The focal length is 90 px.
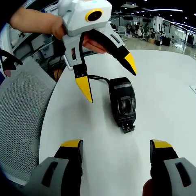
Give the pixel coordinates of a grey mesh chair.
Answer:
(12, 123)

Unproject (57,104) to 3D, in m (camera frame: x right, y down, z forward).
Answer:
(-0.142, 0.022, 0.277)

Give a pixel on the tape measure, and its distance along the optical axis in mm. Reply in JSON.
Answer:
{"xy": [121, 104], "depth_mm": 152}

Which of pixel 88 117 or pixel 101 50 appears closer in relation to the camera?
pixel 101 50

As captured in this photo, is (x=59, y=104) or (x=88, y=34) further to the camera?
(x=59, y=104)

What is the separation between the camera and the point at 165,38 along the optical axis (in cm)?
255.7

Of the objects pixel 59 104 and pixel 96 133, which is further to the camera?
pixel 59 104

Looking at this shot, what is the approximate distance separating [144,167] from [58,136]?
0.699 feet

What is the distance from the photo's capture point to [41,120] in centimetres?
26.9

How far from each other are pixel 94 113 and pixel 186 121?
10.09 inches

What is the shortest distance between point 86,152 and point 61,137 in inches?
3.04

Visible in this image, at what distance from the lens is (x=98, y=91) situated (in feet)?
0.908

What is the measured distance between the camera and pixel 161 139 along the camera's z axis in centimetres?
13.3

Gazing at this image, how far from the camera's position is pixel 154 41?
9.627 ft

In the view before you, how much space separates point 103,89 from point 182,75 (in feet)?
1.249

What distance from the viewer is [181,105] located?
0.168 m

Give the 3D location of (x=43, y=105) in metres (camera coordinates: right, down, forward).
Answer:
(-0.222, 0.026, 0.302)

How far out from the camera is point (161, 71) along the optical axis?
292mm

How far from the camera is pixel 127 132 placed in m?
0.167
